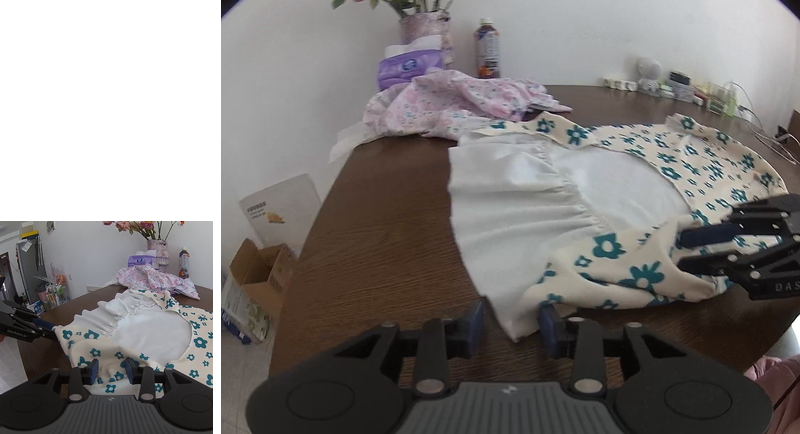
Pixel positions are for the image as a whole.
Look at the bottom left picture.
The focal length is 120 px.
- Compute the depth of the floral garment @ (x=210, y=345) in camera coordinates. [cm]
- The floral garment @ (x=210, y=345) sits 16.2 cm from the camera.
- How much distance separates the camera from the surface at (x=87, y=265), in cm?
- Relative to the camera, the surface at (x=87, y=265) sits at a depth of 122.2 cm.
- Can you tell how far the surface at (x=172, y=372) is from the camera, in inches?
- The camera is separated from the surface at (x=172, y=372) by 3.0 in.
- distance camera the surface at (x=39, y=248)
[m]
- The range from the camera to the surface at (x=39, y=248) is 2.021 m.
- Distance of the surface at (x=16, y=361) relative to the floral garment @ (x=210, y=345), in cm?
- The 3D distance between the floral garment @ (x=210, y=345) and the surface at (x=16, y=361) comes to 195.7 cm.
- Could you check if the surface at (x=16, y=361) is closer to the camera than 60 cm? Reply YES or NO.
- NO
